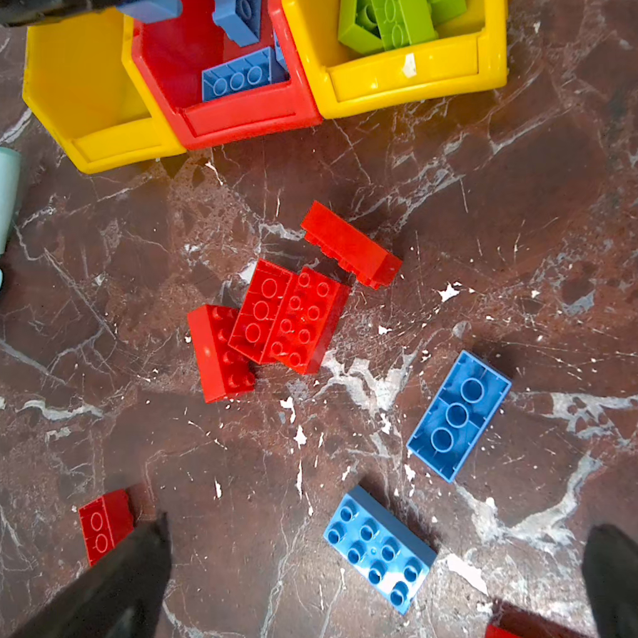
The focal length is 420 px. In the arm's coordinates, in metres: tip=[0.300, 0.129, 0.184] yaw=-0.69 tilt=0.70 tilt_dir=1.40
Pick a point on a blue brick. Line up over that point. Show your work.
Blue brick: at (463, 409)
Where the gripper would land: (479, 434)
Offset right in the image ≈ -0.010 m
Offset up in the image ≈ 0.012 m
Image right, in the arm's axes = (cos(yaw), sin(yaw)) = (cos(-0.69), sin(-0.69)) = (0.771, -0.637)
Image up, in the arm's axes = (-sin(yaw), cos(yaw)) = (0.637, 0.771)
Move = offset right × image right + offset up × image up = -0.010 × (0.771, -0.637) + 0.012 × (0.637, 0.771) = (0.000, 0.016) m
Target = tip + move = (0.300, 0.129) + (0.000, 0.016) = (0.300, 0.145) m
Distance to move = √(0.000² + 0.016²) = 0.016 m
Lined up to begin with (within 0.02 m)? 0.016 < 0.02, so yes
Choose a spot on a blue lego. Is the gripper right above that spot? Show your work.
Blue lego: at (367, 534)
Where the gripper would land: (479, 434)
Offset right in the image ≈ -0.068 m
Offset up in the image ≈ -0.060 m
Image right, in the arm's axes = (cos(yaw), sin(yaw)) = (cos(-0.69), sin(-0.69)) = (0.771, -0.637)
Image up, in the arm's axes = (-sin(yaw), cos(yaw)) = (0.637, 0.771)
Move = offset right × image right + offset up × image up = -0.068 × (0.771, -0.637) + (-0.060) × (0.637, 0.771) = (-0.091, -0.003) m
Target = tip + move = (0.300, 0.129) + (-0.091, -0.003) = (0.209, 0.126) m
Distance to move = √((-0.091)² + (-0.003)²) = 0.091 m
Lined up (within 0.02 m)? 0.091 ≥ 0.02, so no
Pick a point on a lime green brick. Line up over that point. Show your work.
Lime green brick: at (354, 36)
Where the gripper would land: (479, 434)
Offset right in the image ≈ -0.072 m
Offset up in the image ≈ 0.237 m
Image right, in the arm's axes = (cos(yaw), sin(yaw)) = (cos(-0.69), sin(-0.69)) = (0.771, -0.637)
Image up, in the arm's axes = (-sin(yaw), cos(yaw)) = (0.637, 0.771)
Move = offset right × image right + offset up × image up = -0.072 × (0.771, -0.637) + 0.237 × (0.637, 0.771) = (0.095, 0.229) m
Target = tip + move = (0.300, 0.129) + (0.095, 0.229) = (0.395, 0.358) m
Distance to move = √(0.095² + 0.229²) = 0.248 m
Lined up to begin with (within 0.02 m)? 0.248 ≥ 0.02, so no
